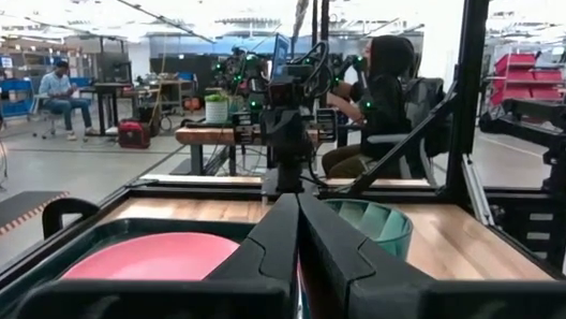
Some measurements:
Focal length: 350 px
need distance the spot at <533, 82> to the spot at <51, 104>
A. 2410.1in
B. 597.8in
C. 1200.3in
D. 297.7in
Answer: D.
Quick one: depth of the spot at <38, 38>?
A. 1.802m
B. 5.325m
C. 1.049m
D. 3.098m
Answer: B.
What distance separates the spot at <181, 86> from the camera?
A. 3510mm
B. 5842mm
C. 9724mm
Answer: B.
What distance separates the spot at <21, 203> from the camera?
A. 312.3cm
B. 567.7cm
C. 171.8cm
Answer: A.
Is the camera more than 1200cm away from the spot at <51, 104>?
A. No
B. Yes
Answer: A.
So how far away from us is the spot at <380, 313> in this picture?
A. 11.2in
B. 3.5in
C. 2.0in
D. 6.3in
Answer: C.
